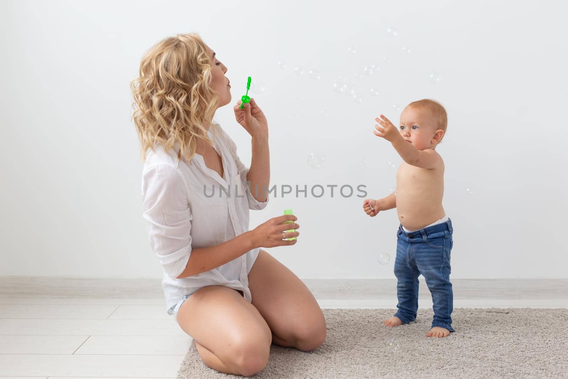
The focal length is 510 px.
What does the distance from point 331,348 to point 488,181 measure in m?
1.09

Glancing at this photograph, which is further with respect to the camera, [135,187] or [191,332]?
[135,187]

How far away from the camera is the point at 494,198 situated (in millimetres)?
2270

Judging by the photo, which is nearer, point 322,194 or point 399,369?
point 399,369

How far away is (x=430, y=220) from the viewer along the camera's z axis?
6.04 feet

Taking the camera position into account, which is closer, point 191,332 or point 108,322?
point 191,332

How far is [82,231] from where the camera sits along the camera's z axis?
233cm

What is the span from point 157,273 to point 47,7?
4.11ft

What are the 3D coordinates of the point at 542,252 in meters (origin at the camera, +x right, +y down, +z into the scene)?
(1.17, 0.29, 2.31)

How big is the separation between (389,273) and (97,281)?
1342 mm

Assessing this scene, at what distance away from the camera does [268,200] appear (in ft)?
6.22

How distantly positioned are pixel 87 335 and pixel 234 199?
2.55 feet

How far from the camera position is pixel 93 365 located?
1.64 metres

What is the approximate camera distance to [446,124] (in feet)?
6.01

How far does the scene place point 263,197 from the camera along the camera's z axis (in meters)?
1.87

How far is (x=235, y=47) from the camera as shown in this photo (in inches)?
86.1

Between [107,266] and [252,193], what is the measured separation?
93 cm

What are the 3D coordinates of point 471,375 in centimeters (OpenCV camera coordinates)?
(55, 55, 150)

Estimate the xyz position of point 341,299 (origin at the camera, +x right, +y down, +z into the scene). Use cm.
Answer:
(26, 50, 232)

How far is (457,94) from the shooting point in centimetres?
220

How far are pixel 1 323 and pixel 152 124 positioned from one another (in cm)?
114
